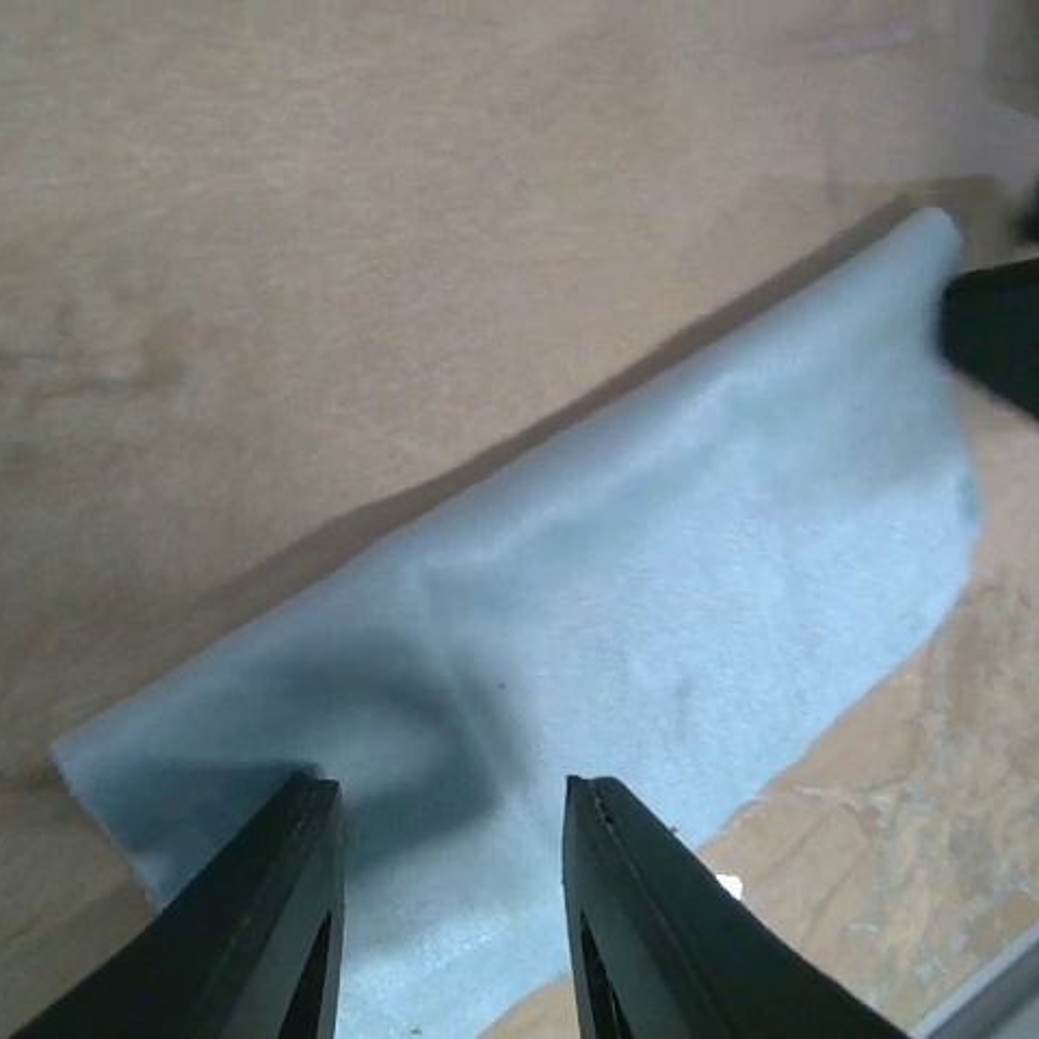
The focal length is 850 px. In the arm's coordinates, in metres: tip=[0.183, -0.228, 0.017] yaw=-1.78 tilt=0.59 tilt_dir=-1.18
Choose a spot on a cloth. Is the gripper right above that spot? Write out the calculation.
Cloth: pixel (656, 609)
Where the gripper would land: (425, 797)
Offset right in the picture: about 0.037 m
Offset up in the picture: about 0.018 m
Picture right, in the arm's axes = (cos(yaw), sin(yaw)) = (cos(-1.78), sin(-1.78)) = (-0.208, -0.978)
Picture up, in the arm's axes = (-sin(yaw), cos(yaw)) = (0.978, -0.208)
Move = offset right * picture right + offset up * picture up = 0.037 * (-0.208, -0.978) + 0.018 * (0.978, -0.208) = (0.010, -0.040) m
Target = tip + move = (0.183, -0.228) + (0.010, -0.040) = (0.193, -0.268) m
Length of the move = sqrt(0.010^2 + (-0.040)^2) = 0.041 m
Lined up (within 0.02 m)? 0.041 >= 0.02, so no
